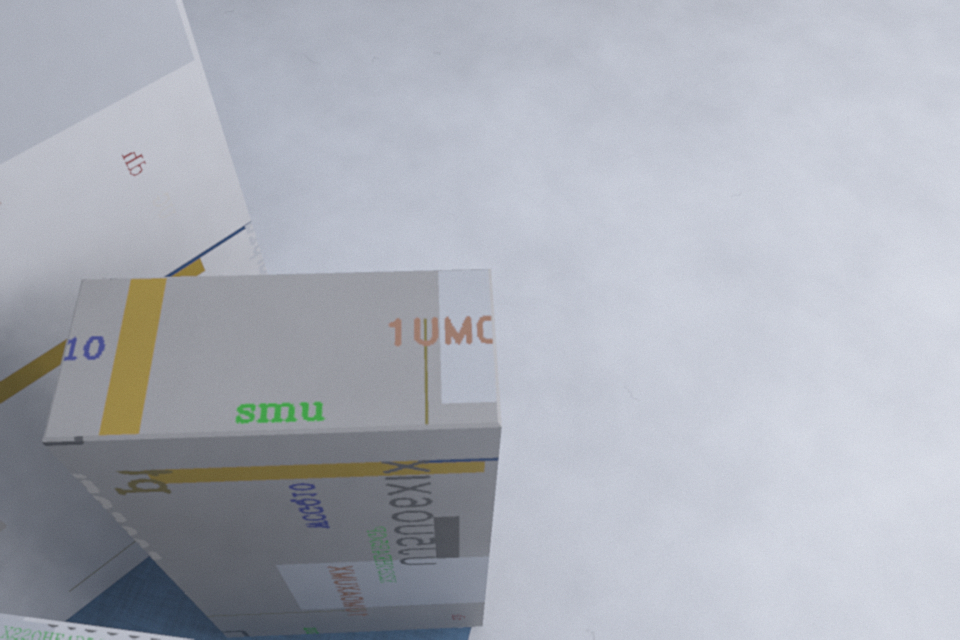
the box at x=293, y=441 depth from viewpoint (centimetres): 18.8
the point at x=823, y=83 depth (from camera) (centimetres): 50.3
extra depth of the point at x=508, y=436 over the point at x=309, y=630 (centimetres): 5.2
which farther the point at x=361, y=583 vs the point at x=452, y=178: point at x=452, y=178
Euclidean the box at x=293, y=441–the point at x=387, y=609 (centimetres): 14.1
far object the point at x=426, y=492 vs the point at x=387, y=609: point at x=387, y=609
range the point at x=309, y=630 to the point at x=823, y=83 (centimetres): 40.4
3D dist the point at x=452, y=178 to the point at x=361, y=583 (centimetres): 24.0
